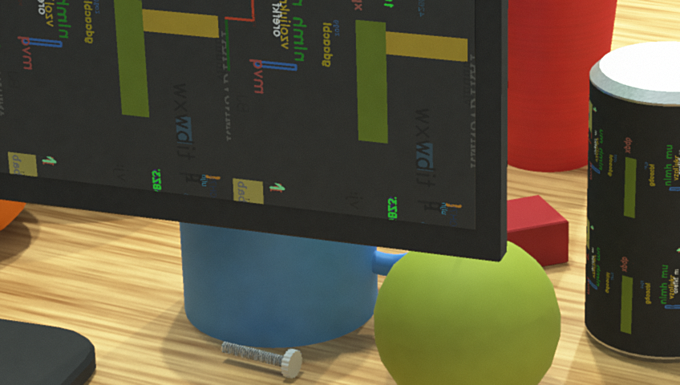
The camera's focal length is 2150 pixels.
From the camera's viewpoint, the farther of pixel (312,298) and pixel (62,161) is pixel (312,298).
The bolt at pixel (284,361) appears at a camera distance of 0.894 metres.
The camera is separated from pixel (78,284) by 0.987 metres.
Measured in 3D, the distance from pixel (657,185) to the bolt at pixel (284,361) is 0.170 metres.
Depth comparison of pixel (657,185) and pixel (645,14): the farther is pixel (645,14).
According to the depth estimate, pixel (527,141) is 1.087 metres from the camera.
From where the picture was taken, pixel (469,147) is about 0.728 metres away.
